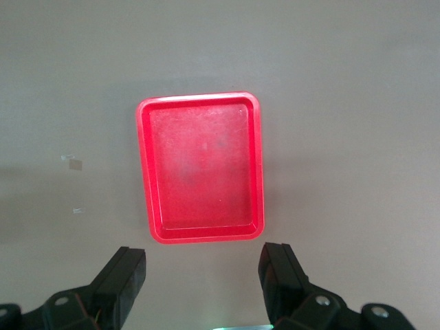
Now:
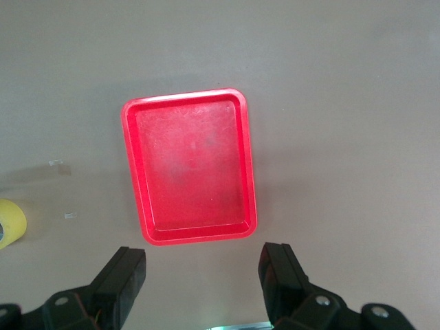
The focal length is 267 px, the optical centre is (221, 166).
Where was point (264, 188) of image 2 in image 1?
[272, 190]
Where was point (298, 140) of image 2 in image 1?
[307, 145]
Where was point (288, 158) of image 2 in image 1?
[297, 162]
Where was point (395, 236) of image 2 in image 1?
[398, 243]
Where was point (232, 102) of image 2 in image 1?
[245, 106]
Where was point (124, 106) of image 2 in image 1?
[139, 105]
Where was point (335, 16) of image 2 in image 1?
[349, 27]
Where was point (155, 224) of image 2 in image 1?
[162, 223]
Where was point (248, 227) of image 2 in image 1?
[255, 229]
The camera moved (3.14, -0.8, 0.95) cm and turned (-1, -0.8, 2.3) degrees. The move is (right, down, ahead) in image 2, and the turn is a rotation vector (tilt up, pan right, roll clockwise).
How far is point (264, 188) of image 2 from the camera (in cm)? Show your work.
Match in image 1: (272, 190)
Lens distortion: small
Corrected for the turn = (272, 190) rotated by (1, 0.8, -2.3) degrees = (277, 183)
Disparity in x = 277 − 264 = 13 px
Pixels from centre = 277 − 221 = 56 px
Depth = (focal length × move right − pixels from centre × move ahead) ÷ disparity = (267 × 3.14 − 56 × 0.95) ÷ 13 = (838.38 − 53.2) ÷ 13 = 785.18 ÷ 13 = 60.4 cm
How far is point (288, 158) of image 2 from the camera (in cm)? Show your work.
Match in image 1: (297, 162)
Lens distortion: small
Corrected for the turn = (297, 162) rotated by (1, 0.8, -2.3) degrees = (301, 154)
Disparity in x = 301 − 288 = 13 px
Pixels from centre = 301 − 221 = 80 px
Depth = (focal length × move right − pixels from centre × move ahead) ÷ disparity = (267 × 3.14 − 80 × 0.95) ÷ 13 = (838.38 − 76) ÷ 13 = 762.38 ÷ 13 = 58.6 cm
